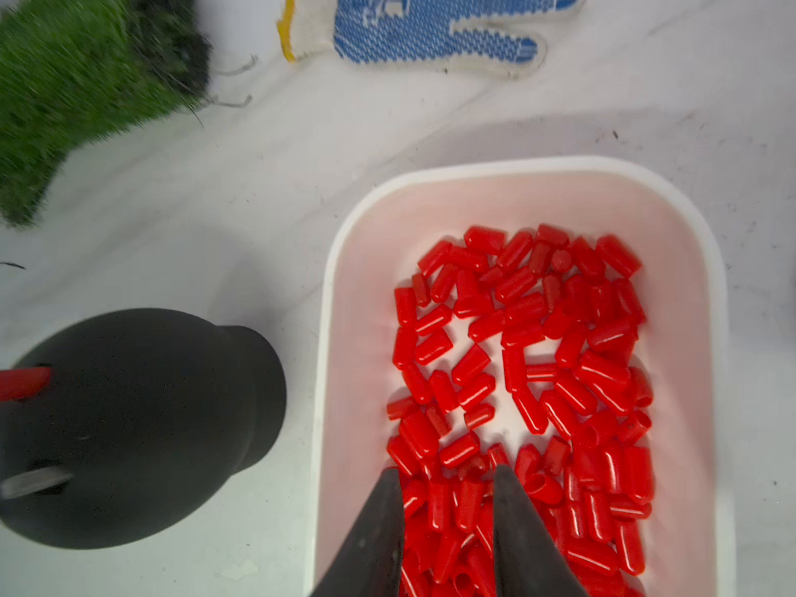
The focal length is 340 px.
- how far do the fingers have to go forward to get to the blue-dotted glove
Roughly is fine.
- About 21 centimeters.
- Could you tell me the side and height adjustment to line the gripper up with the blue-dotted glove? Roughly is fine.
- Needs 0 centimeters to the right and 13 centimeters up to point at the blue-dotted glove.
